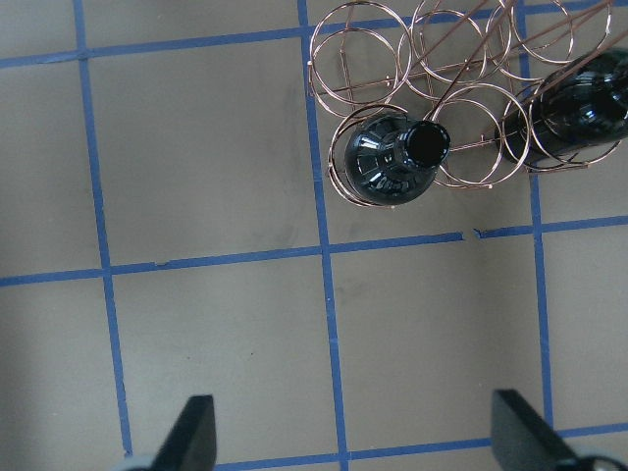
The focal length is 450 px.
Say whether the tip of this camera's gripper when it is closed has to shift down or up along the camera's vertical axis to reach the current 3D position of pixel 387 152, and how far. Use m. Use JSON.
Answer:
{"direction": "up", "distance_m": 0.114}

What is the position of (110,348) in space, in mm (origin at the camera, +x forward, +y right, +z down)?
(513, -237, 131)

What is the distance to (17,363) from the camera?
1.682 ft

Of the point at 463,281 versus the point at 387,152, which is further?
the point at 463,281

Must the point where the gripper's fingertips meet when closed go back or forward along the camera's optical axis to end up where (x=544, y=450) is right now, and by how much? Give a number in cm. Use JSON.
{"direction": "back", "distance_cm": 4.8}

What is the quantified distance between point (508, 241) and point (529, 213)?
39 mm

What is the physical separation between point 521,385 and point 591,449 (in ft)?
0.377

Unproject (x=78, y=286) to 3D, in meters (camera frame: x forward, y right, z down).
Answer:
(0.508, -0.270, 0.060)

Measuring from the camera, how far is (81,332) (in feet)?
1.677

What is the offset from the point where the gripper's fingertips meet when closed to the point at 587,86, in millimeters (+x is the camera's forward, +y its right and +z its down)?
(177, 188, -169)

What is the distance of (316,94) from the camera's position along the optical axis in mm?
475

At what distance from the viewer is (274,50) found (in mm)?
495

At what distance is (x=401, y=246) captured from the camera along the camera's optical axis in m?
0.508

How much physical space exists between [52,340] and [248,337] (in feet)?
0.729

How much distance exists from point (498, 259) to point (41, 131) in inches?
20.76

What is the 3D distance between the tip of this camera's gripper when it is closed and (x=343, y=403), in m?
0.384

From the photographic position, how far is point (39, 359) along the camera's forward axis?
51.2 centimetres

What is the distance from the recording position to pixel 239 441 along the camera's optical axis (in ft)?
1.706

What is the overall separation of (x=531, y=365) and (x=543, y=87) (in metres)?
0.309

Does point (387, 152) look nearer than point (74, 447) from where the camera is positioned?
Yes

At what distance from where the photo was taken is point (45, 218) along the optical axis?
0.503 meters

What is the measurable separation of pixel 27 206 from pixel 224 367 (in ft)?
0.928

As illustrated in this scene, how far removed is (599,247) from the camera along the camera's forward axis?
20.07 inches

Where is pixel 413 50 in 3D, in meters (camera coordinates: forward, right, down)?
(0.460, 0.095, -0.185)
